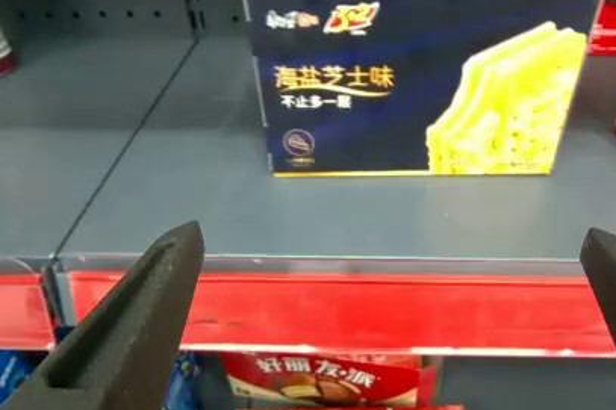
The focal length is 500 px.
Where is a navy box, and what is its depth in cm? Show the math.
Pixel: (418, 82)
Edges: (256, 79), (578, 79)
Apparent span = 578 - 256 = 322 px
True span: about 16.3 cm
Distance = focal length * true span / apparent span = 500 * 16.3 / 322 = 25.3 cm
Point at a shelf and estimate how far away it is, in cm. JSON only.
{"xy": [106, 180], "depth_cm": 29.1}
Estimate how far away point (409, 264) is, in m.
0.244
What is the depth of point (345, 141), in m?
0.274
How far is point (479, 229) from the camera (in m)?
0.257
